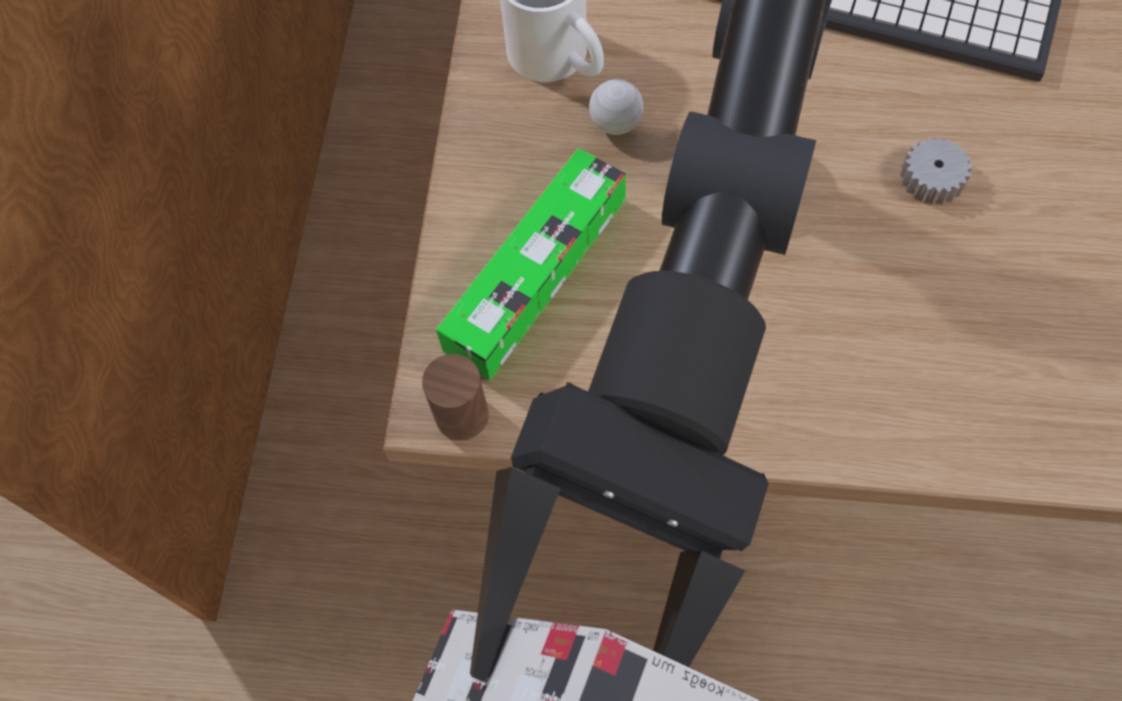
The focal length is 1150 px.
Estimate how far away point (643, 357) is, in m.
0.522
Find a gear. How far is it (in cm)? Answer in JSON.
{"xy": [935, 171], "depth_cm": 87.1}
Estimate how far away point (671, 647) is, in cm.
52.2
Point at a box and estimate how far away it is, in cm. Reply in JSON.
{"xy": [533, 263], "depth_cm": 83.0}
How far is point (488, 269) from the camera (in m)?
0.829
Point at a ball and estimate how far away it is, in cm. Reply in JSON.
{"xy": [616, 107], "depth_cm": 88.4}
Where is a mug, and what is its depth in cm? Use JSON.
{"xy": [550, 38], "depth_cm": 89.6}
